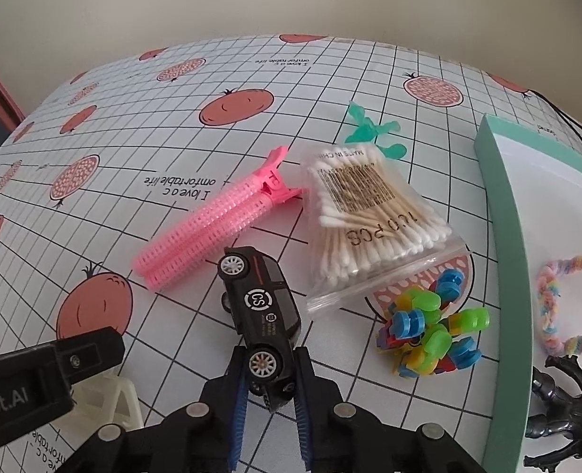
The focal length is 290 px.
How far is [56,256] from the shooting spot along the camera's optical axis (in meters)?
0.18

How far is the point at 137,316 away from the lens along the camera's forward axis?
0.482 ft

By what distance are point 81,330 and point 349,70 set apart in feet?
1.12

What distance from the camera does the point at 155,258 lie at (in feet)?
0.45

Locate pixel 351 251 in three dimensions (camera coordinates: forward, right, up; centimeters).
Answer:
(12.6, 2.6, -0.6)

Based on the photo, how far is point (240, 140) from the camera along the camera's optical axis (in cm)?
22.2

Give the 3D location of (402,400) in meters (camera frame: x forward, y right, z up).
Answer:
(0.110, 0.053, -0.073)

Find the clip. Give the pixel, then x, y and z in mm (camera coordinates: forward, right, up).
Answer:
[118, 399], at (107, -85, -78)

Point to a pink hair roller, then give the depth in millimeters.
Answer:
(210, 224), 146 millimeters

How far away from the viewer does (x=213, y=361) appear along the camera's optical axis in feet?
0.43

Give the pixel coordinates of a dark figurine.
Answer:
(569, 413)

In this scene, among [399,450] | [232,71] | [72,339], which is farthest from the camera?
[232,71]

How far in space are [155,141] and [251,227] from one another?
151mm

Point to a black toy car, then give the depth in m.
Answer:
(262, 305), 0.114 m

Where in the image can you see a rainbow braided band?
(574,300)

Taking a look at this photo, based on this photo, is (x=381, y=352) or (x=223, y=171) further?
(x=223, y=171)

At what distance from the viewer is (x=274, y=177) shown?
15.8cm

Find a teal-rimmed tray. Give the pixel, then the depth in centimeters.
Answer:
(503, 248), 13.6 centimeters

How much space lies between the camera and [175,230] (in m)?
0.14

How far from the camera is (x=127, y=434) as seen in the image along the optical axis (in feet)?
0.19

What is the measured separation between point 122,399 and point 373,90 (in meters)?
0.31

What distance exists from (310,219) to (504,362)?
123 millimetres

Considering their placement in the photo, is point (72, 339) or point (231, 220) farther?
point (231, 220)
